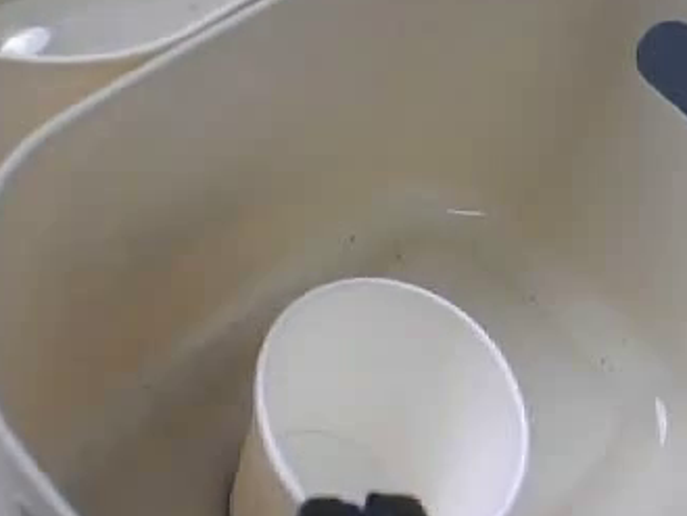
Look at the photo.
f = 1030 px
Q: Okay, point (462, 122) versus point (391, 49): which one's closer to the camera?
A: point (391, 49)
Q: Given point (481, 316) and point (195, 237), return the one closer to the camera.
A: point (195, 237)
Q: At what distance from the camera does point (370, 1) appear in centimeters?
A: 26.3 centimeters
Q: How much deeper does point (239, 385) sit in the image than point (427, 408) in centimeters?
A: 5.9 centimeters
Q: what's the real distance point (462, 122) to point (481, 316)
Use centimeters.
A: 7.2 centimeters
